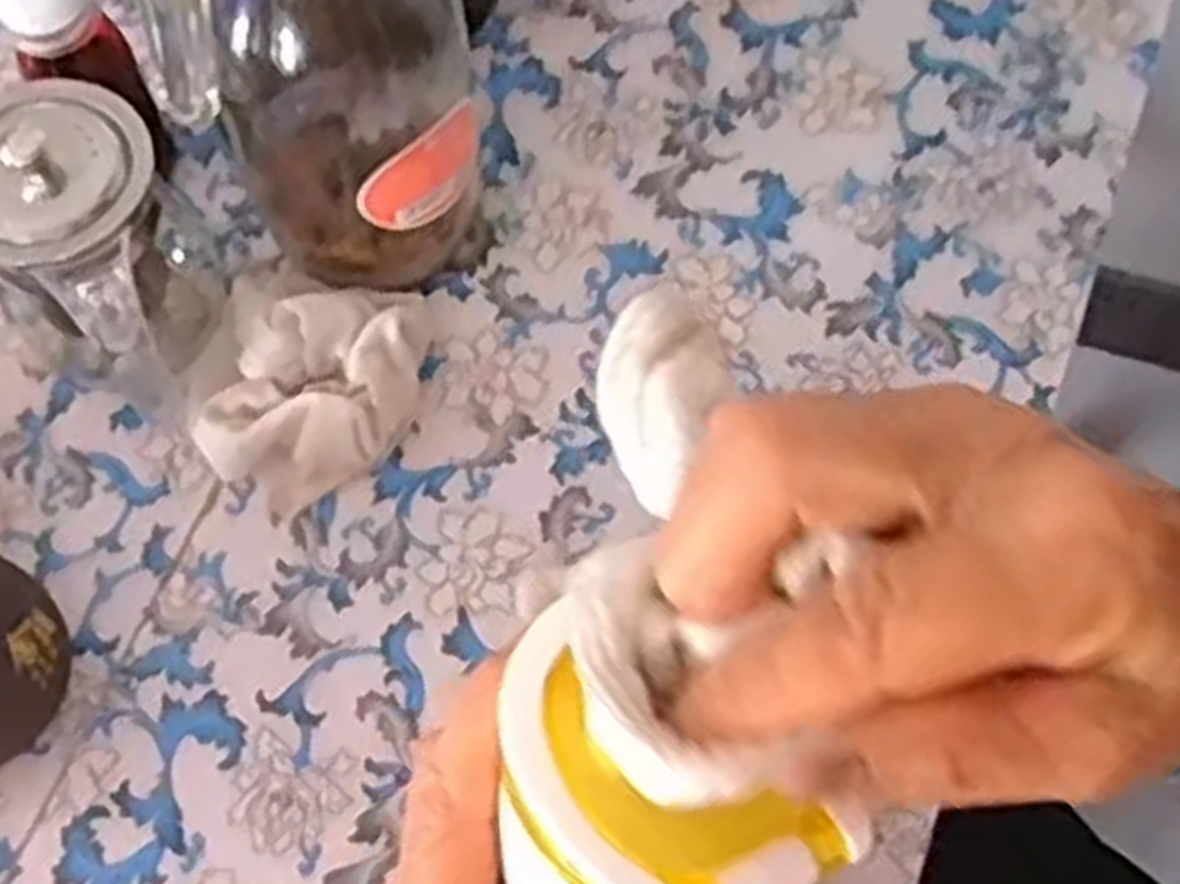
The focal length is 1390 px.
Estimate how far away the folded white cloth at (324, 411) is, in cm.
53.3
